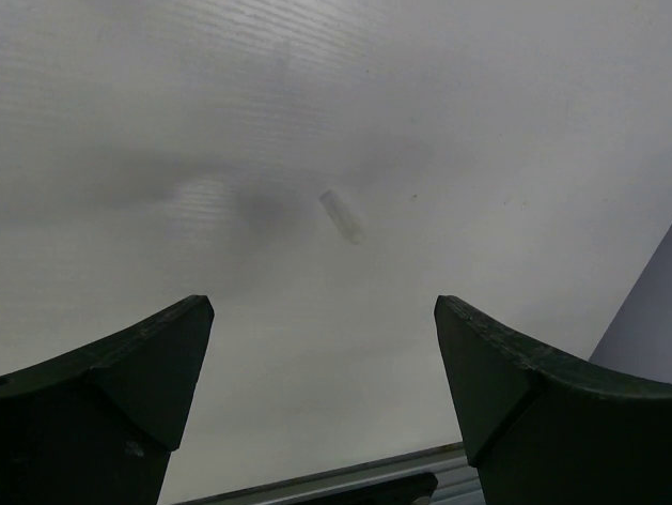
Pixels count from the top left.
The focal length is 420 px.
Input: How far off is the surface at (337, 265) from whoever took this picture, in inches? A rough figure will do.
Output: 10
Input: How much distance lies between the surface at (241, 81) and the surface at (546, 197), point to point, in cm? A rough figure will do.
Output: 22
